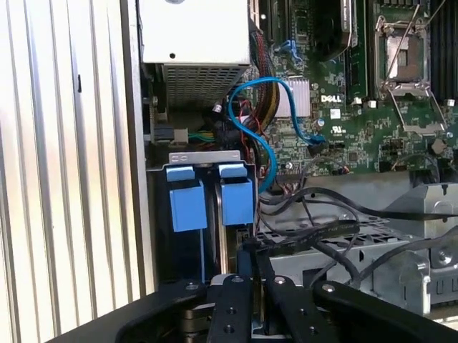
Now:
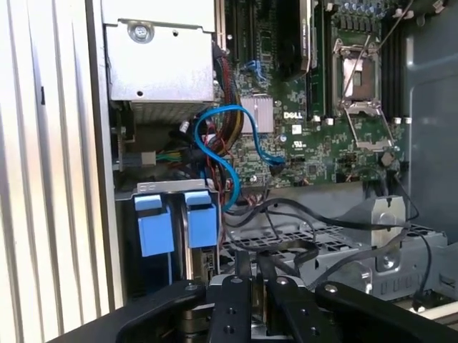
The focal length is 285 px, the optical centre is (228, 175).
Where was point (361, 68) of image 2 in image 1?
[406, 47]
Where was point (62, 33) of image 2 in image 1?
[98, 21]
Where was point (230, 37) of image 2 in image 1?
[263, 17]
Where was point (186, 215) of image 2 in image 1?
[220, 190]
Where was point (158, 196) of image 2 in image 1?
[190, 168]
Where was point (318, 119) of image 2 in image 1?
[359, 101]
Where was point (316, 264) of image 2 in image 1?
[361, 256]
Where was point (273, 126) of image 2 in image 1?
[309, 110]
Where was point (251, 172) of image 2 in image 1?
[287, 159]
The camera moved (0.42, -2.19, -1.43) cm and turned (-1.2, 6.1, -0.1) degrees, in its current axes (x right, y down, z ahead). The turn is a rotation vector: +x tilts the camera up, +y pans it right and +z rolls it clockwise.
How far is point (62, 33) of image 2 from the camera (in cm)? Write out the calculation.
Match in image 1: (98, 21)
Lens distortion: small
Corrected for the turn = (98, 21) rotated by (1.2, -6.1, 0.1) degrees = (58, 4)
Parallax in y = 4 - 33 = -29 px
Pixels from centre = 4 - 175 = -171 px
Depth = (focal length × move down - pixels from centre × move ahead) / parallax = (285 × (-2.19) - (-171) × (-1.43)) / (-29) = (-624.15 - 244.53) / (-29) = -868.68 / (-29) = 30.0 cm
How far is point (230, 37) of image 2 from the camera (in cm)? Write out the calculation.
Match in image 1: (263, 17)
Lens distortion: small
Corrected for the turn = (263, 17) rotated by (1.2, -6.1, 0.1) degrees = (233, 10)
Parallax in y = 10 - 37 = -27 px
Pixels from centre = 10 - 175 = -165 px
Depth = (focal length × move down - pixels from centre × move ahead) / parallax = (285 × (-2.19) - (-165) × (-1.43)) / (-27) = (-624.15 - 235.95) / (-27) = -860.1 / (-27) = 31.9 cm
